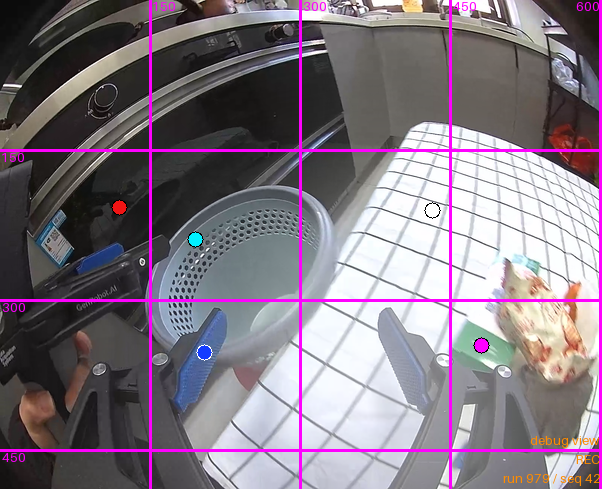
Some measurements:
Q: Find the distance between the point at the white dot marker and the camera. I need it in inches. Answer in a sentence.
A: Measured from the camera, the point at the white dot marker is 9.9 in away.
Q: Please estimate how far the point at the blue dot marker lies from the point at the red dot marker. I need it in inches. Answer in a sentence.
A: The point at the blue dot marker and the point at the red dot marker are 14.2 in apart.
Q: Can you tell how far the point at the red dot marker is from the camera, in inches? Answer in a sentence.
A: The point at the red dot marker lies at roughly 11.5 in from the camera.
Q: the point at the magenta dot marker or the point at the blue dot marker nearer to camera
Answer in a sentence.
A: Between the point at the blue dot marker and the point at the magenta dot marker, the nearer to the camera turns out to be the point at the blue dot marker.
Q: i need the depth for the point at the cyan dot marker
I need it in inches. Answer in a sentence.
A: The point at the cyan dot marker appears at a camera distance of 14.1 in.
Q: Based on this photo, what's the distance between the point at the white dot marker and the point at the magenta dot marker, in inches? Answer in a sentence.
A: The actual distance between the point at the white dot marker and the point at the magenta dot marker is close to 7.3 in.
